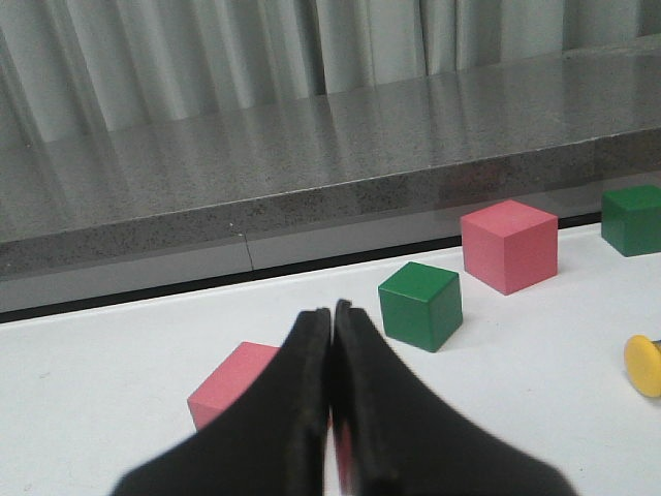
**Quick check: fingertips to the pink cube at column 508, row 237, along the approach axis, how far?**
30.7cm

**By how much, and which way, is the pink cube at column 508, row 237 off to the side of the gripper?**
15.7cm to the right

